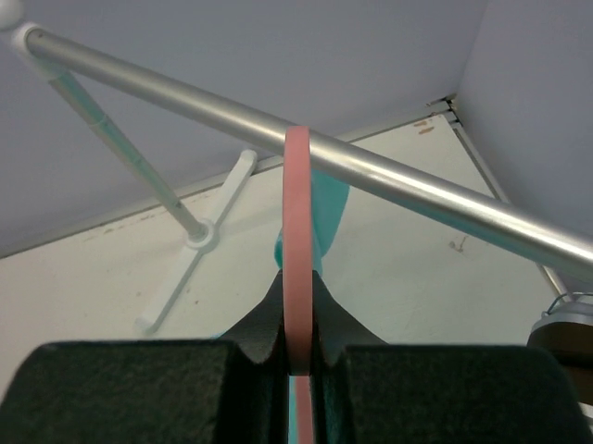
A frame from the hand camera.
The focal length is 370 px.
- Quick one: pixel x=40, y=334 or pixel x=564, y=367, which is farther out from the camera?
= pixel x=40, y=334
- Estimate how far from the lens pixel x=318, y=70 is. Use cm.
= 59.4
- What's farther from the viewpoint: pixel x=39, y=409 or pixel x=460, y=265?
= pixel x=460, y=265
